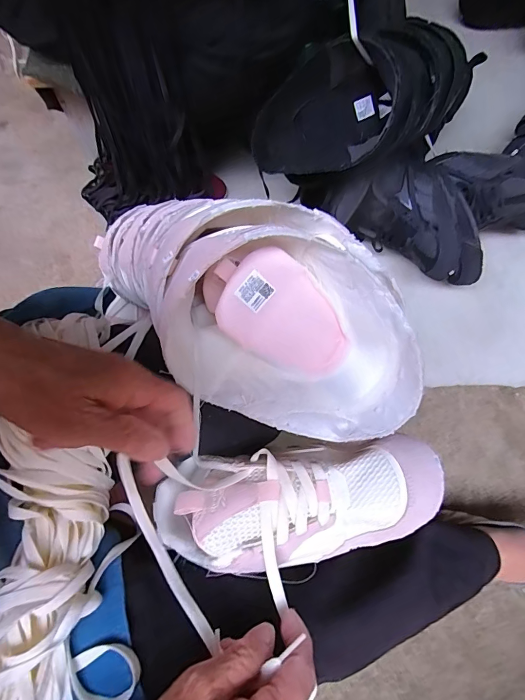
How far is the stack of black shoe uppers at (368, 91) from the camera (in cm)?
55.2
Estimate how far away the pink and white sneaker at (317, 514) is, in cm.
27.7
